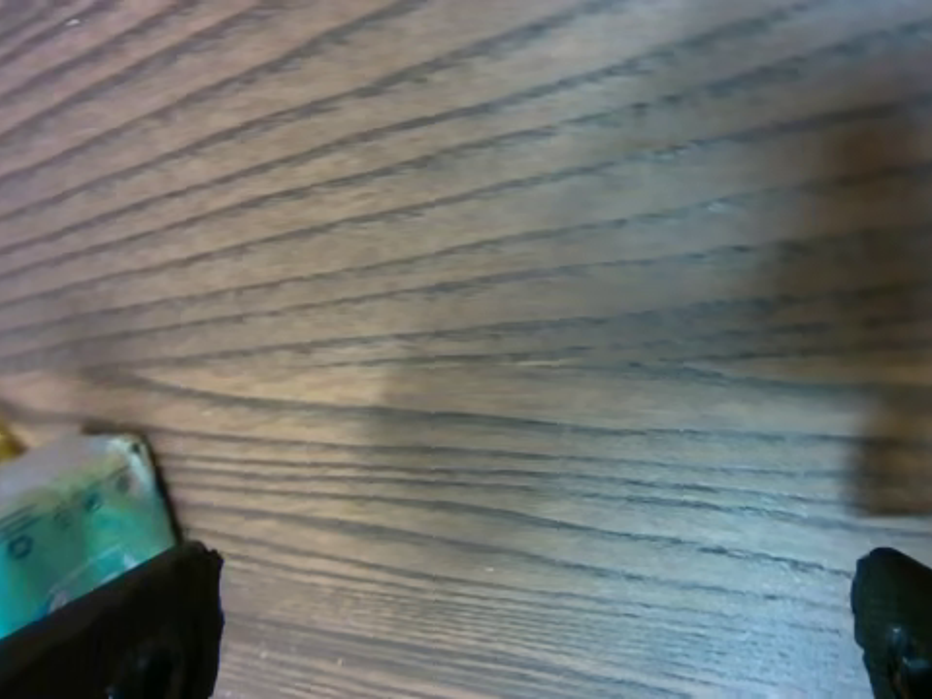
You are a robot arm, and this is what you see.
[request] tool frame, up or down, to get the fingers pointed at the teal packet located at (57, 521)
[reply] down
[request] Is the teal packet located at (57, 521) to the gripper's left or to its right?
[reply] left
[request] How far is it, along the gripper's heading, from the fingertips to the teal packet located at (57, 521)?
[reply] approximately 3.8 cm
